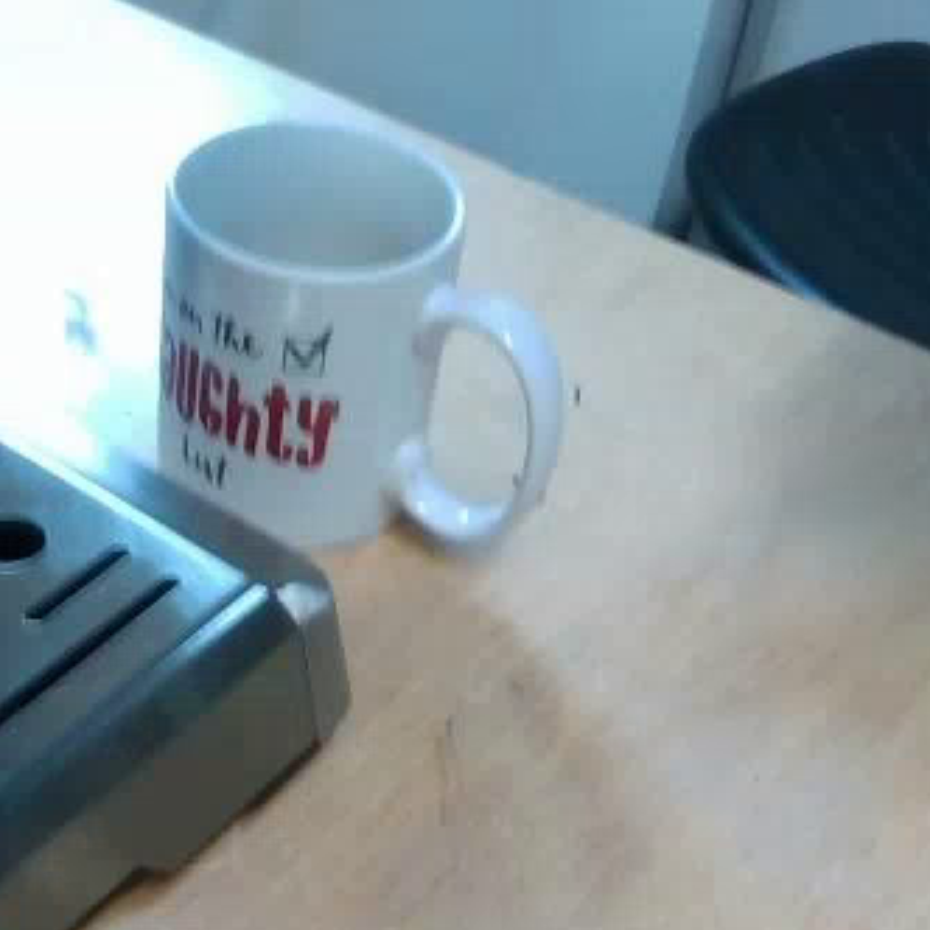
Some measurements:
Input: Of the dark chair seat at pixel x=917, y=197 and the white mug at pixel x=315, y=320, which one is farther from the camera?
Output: The dark chair seat.
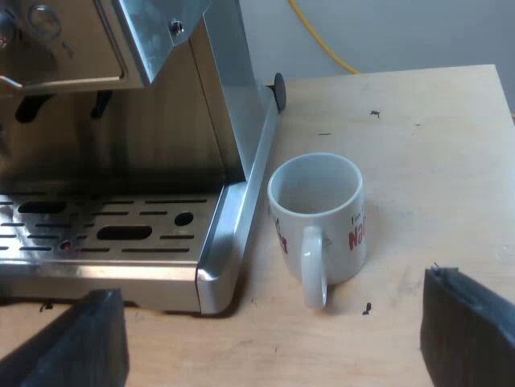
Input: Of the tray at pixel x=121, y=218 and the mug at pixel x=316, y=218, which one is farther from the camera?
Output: The tray.
